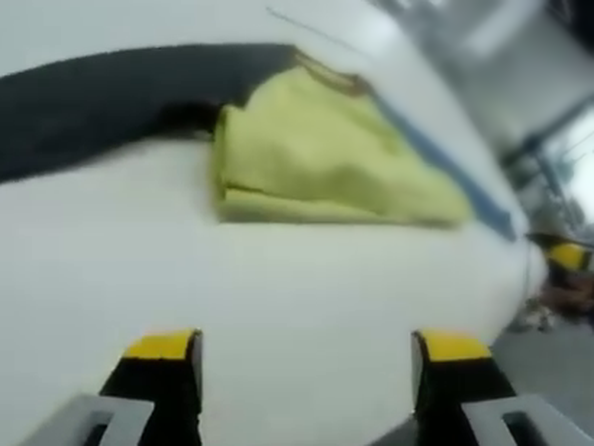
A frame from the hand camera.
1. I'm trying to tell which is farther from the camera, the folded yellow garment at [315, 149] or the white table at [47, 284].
the folded yellow garment
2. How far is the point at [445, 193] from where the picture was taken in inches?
14.7 inches
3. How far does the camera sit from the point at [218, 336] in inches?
6.5 inches
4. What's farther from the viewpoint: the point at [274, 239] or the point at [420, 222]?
the point at [420, 222]
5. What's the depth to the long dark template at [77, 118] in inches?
6.6 inches
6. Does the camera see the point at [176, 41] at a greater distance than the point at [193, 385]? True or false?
true
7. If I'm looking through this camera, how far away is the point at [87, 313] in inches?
5.1 inches
